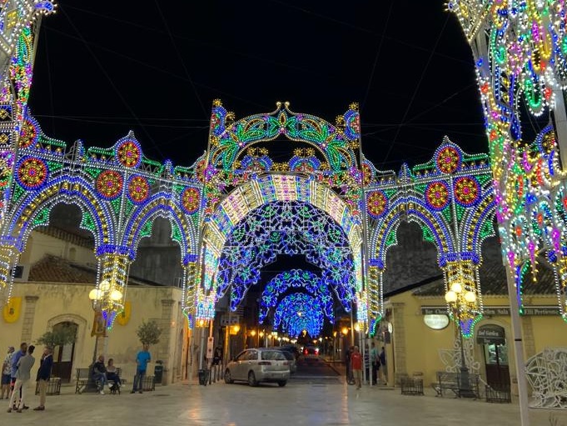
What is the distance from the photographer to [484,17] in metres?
6.93

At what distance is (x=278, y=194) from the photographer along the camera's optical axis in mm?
22001

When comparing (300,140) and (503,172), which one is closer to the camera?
(503,172)

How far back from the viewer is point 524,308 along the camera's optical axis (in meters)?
17.7

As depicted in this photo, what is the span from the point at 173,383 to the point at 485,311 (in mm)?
13894

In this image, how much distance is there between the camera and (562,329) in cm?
1753

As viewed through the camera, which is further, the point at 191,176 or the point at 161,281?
the point at 161,281

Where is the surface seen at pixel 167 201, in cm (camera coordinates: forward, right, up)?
(1834, -476, 48)

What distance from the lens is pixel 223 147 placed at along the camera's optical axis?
19.9 metres

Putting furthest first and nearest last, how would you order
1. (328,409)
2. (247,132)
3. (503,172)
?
(247,132), (328,409), (503,172)

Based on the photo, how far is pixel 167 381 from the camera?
19494 mm

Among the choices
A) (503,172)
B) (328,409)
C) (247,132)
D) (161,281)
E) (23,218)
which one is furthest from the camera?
(161,281)

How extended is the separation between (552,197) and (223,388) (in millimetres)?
15593

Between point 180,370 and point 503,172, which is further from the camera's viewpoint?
point 180,370

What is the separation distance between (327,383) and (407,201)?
31.0 ft

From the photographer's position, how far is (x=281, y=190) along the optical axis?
21532 millimetres

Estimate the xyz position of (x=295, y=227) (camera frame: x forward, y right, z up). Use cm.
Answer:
(2372, 62, -75)

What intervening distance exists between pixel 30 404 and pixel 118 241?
6501mm

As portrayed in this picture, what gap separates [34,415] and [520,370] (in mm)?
10114

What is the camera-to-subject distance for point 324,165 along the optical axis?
19.9 meters

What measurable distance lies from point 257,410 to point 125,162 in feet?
35.7

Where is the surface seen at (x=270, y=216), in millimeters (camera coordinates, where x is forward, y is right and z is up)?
(23175, -693, -171)

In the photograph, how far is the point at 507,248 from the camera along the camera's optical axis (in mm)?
6496
